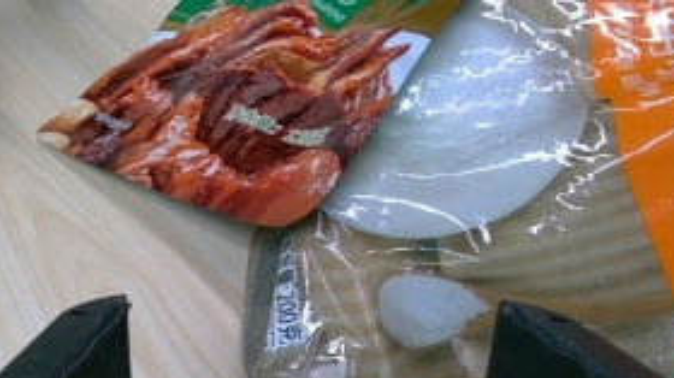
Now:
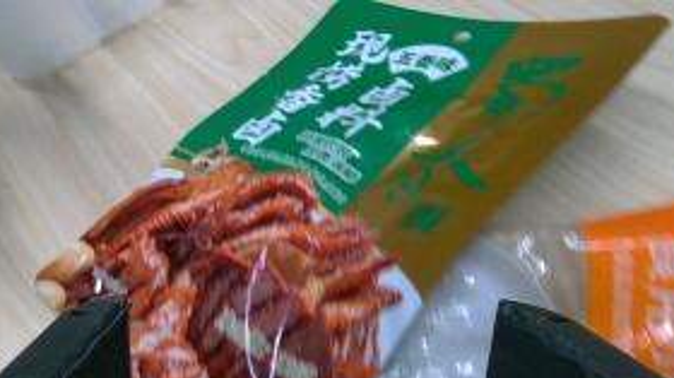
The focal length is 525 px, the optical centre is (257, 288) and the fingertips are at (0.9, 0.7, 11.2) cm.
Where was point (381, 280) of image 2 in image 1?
[387, 45]
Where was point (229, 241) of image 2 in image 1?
[233, 60]
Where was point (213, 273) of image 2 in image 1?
[218, 84]
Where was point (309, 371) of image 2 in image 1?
[322, 131]
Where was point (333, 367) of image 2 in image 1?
[346, 115]
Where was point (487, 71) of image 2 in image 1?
out of view
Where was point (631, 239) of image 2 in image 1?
out of view
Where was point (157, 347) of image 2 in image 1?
[167, 155]
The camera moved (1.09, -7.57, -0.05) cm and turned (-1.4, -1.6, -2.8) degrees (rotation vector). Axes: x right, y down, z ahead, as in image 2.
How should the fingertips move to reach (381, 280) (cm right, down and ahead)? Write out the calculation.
In image 1: (387, 45)
Lens distortion: small
With the camera's turn undone = (387, 45) rotated by (1.4, 1.6, 2.8) degrees = (417, 34)
Parallax in y = 34 - 280 = -246 px
Pixels from centre = 34 - 288 = -254 px
Depth = (focal length × move down - pixels from centre × move ahead) / parallax = (525 × (-7.57) - (-254) × (-0.05)) / (-246) = (-3974.25 - 12.7) / (-246) = -3986.95 / (-246) = 16.2 cm
Right of the camera = (x - centre x) × depth / focal length = (381 - 257) × 16.2 / 525 = 3.8 cm
Down from the camera = (y - centre y) × depth / focal length = (280 - 288) × 16.2 / 525 = -0.2 cm
From the fingertips = (right, down, depth) - fingertips = (3.8, -0.2, 16.2) - (0.9, 0.7, 11.2) = (2.9, -0.9, 5.0) cm
Between the fingers? no
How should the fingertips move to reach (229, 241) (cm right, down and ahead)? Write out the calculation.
In image 1: (233, 60)
Lens distortion: small
With the camera's turn undone = (233, 60) rotated by (1.4, 1.6, 2.8) degrees = (259, 44)
Parallax in y = 44 - 241 = -197 px
Pixels from centre = 44 - 288 = -244 px
Depth = (focal length × move down - pixels from centre × move ahead) / parallax = (525 × (-7.57) - (-244) × (-0.05)) / (-197) = (-3974.25 - 12.2) / (-197) = -3986.45 / (-197) = 20.2 cm
Right of the camera = (x - centre x) × depth / focal length = (229 - 257) × 20.2 / 525 = -1.1 cm
Down from the camera = (y - centre y) × depth / focal length = (241 - 288) × 20.2 / 525 = -1.8 cm
From the fingertips = (right, down, depth) - fingertips = (-1.1, -1.8, 20.2) - (0.9, 0.7, 11.2) = (-2.0, -2.5, 9.0) cm
Between the fingers? no
